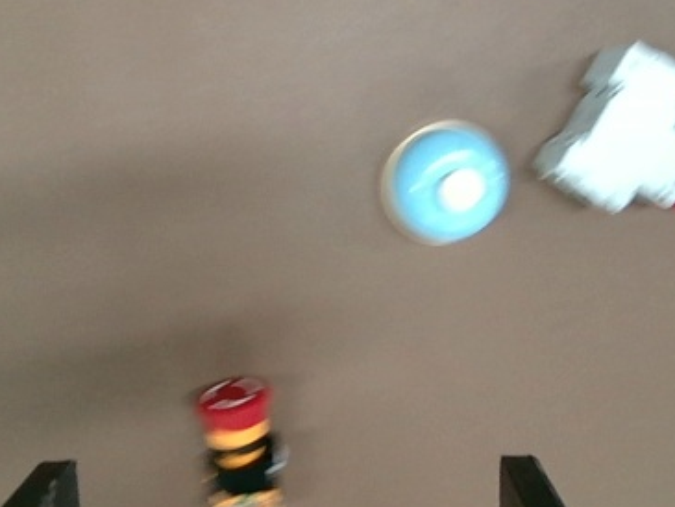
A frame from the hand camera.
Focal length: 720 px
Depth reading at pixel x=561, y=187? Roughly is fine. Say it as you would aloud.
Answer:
forty centimetres
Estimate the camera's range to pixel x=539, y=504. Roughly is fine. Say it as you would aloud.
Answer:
thirteen centimetres
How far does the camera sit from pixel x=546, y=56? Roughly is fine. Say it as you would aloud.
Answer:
thirty-eight centimetres
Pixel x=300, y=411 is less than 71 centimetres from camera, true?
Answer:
yes
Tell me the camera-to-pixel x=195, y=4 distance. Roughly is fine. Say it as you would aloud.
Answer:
thirty-six centimetres
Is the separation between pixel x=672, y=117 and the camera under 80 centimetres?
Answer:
yes
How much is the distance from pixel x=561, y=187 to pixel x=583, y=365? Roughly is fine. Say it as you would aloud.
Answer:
eleven centimetres
